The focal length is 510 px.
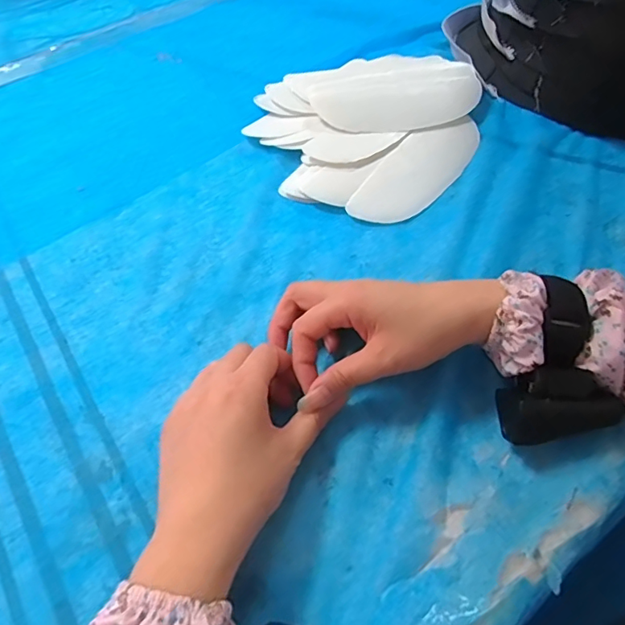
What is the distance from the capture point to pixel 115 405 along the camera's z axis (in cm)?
37.0

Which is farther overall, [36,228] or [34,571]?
[36,228]

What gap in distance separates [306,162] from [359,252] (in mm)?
109

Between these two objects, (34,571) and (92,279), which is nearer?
(34,571)

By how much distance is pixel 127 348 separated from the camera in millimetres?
391

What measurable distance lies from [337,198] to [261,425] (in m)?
0.219

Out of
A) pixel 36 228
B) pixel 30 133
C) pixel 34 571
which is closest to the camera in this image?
pixel 34 571

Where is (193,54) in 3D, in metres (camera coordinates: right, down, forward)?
(-0.141, -0.307, 0.580)

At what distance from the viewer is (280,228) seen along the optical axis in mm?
437

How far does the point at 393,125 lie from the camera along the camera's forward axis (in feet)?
1.564

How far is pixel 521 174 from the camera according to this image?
1.446 feet

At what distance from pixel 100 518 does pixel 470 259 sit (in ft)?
1.010

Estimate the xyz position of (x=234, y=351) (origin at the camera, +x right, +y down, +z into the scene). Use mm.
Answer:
(-50, 24, 345)

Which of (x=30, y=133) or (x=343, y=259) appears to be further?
(x=30, y=133)

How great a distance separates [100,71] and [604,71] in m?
0.533

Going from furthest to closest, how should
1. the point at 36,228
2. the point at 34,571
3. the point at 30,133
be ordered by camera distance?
the point at 30,133, the point at 36,228, the point at 34,571

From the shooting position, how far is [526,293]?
301mm

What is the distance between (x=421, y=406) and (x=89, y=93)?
1.597 ft

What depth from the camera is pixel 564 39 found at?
423 mm

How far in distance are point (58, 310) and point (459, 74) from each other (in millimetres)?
434

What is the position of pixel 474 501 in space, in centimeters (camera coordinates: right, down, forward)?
(9.7, 11.0, 31.4)

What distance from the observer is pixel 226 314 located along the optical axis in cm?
40.0

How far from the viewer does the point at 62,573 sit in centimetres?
32.3
